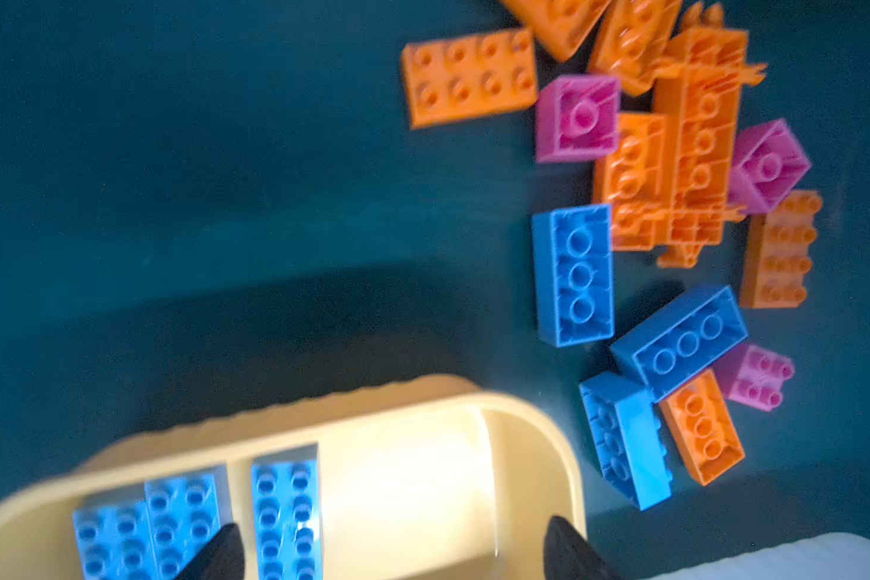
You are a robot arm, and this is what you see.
Would you say the small light-blue brick seen at 625,424 is wider than 2.3 centimetres?
Yes
Does the blue brick seen at 570,233 have a width larger than 8 centimetres?
No
For the blue brick seen at 570,233 to reach the location of the small light-blue brick seen at 625,424, what distances along the camera's left/right, up/down and forward/back are needed?
Right by 3.4 centimetres / down by 9.2 centimetres / forward by 1.1 centimetres
